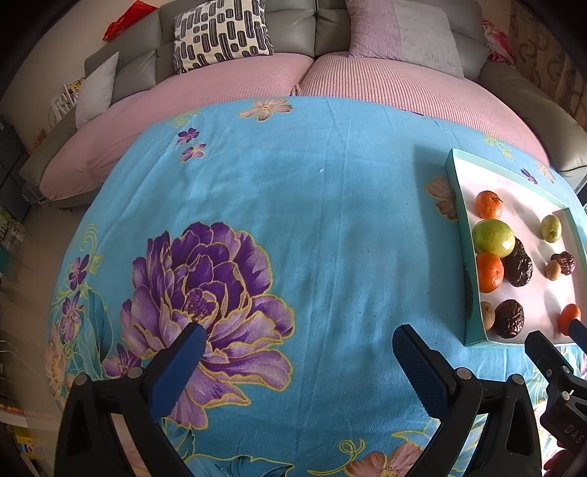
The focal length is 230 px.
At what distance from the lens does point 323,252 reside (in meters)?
0.192

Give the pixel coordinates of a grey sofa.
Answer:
[293,33]

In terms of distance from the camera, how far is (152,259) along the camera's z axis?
0.200m

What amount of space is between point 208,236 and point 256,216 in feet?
0.171

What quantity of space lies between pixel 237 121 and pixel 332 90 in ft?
0.747

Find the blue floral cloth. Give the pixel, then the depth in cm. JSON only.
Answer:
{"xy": [312, 219], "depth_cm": 20.9}

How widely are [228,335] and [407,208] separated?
205mm

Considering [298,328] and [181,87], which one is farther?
[181,87]

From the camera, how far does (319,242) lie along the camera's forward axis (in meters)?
0.197

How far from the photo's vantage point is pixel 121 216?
0.232 meters

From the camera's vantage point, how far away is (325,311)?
0.555ft

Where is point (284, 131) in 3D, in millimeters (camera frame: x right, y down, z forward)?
(-19, -177, 278)

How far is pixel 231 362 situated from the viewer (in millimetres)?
155

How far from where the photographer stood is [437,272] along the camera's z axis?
6.87 inches

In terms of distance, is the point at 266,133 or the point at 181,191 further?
the point at 266,133

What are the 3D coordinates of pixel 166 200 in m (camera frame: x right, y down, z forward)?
(-0.160, -0.071, 0.237)

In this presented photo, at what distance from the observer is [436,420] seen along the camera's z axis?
0.387 feet

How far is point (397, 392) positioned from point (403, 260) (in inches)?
4.39

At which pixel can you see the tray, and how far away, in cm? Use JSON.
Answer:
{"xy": [473, 293], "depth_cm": 14.3}

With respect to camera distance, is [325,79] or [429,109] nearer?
[429,109]
